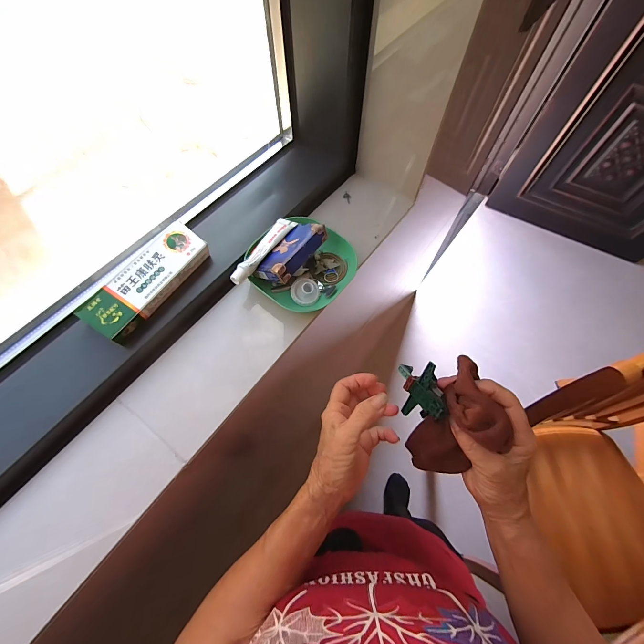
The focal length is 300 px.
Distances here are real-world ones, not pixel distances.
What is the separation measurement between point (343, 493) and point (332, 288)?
22.7cm

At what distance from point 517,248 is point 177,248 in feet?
6.052

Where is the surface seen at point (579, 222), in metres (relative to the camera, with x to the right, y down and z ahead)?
(1.266, -0.489, 1.461)

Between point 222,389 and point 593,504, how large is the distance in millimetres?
945

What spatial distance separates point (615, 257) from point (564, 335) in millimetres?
496

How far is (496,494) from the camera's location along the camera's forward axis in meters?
0.267

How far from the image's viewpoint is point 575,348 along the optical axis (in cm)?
132.0

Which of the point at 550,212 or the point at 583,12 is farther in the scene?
the point at 550,212

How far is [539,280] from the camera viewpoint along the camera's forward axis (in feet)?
5.235

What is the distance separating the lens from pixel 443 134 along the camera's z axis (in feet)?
5.468

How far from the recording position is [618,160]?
122.3 cm

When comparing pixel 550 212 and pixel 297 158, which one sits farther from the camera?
pixel 550 212

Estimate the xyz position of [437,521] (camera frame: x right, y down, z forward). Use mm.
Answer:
(408, 707, 1051)

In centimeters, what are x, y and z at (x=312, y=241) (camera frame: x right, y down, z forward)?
(-1.1, -9.7, 35.7)

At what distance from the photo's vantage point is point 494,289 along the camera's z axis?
4.773ft

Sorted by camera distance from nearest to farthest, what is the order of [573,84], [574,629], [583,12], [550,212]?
[574,629]
[583,12]
[573,84]
[550,212]

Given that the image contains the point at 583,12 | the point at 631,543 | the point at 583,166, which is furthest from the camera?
the point at 583,166

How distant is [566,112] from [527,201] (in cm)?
39.0

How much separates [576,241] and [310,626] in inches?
75.15

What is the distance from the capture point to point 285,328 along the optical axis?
0.361 m

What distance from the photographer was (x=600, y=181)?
130.3 centimetres

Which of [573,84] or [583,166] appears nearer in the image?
[573,84]

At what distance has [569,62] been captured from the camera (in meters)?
1.147
